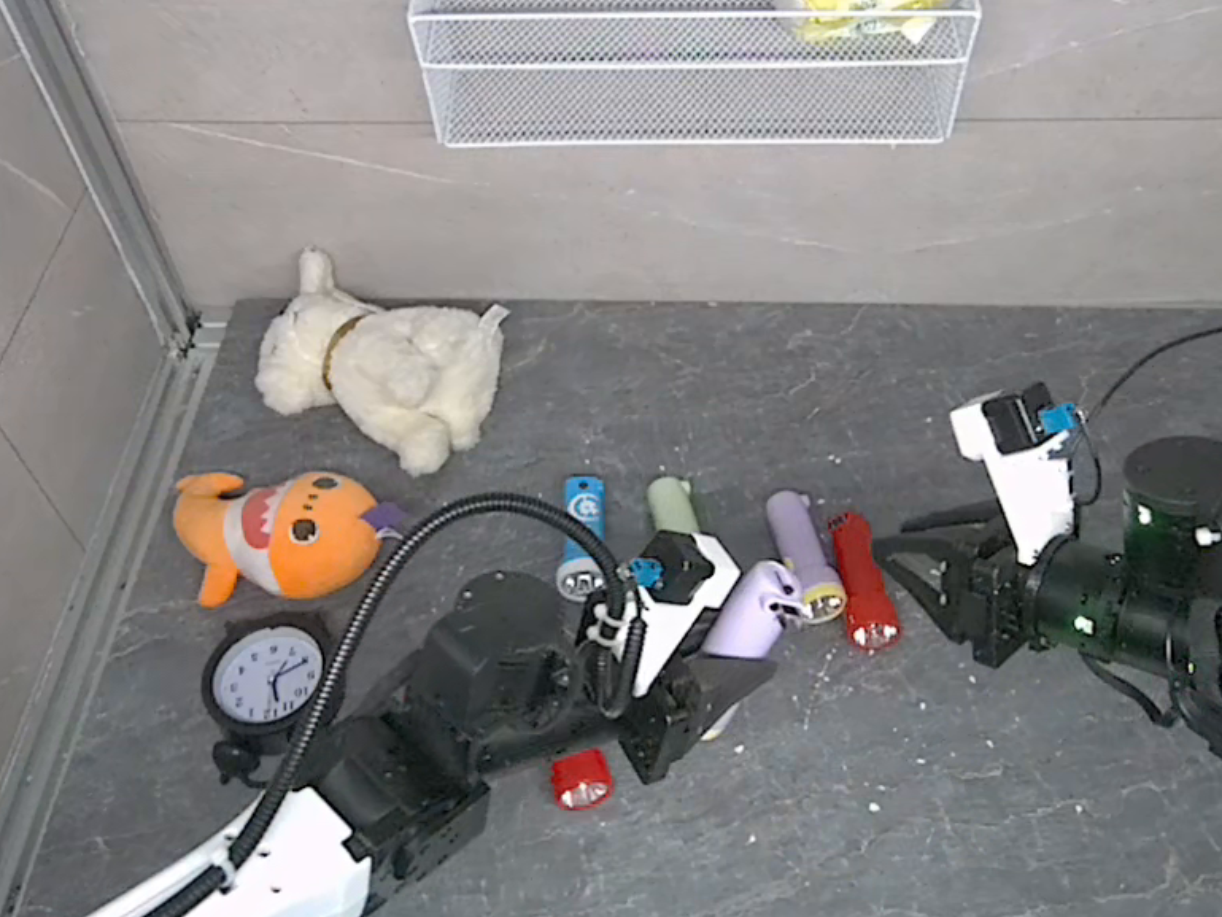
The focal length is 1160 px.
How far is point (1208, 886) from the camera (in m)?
0.86
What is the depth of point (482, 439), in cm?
112.9
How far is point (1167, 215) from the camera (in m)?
1.18
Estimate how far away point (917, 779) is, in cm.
91.7
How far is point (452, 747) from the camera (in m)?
0.58
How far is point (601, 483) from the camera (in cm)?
107.0
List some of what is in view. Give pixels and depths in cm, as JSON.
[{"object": "yellow item in basket", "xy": [827, 3], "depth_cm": 87.1}, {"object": "white plush dog", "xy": [420, 383], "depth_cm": 103.7}, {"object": "white wire basket", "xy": [776, 35], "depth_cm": 91.5}]
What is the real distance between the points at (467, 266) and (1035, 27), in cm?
59.9
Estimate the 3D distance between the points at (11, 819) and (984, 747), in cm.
78.9
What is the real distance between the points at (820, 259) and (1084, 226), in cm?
26.9
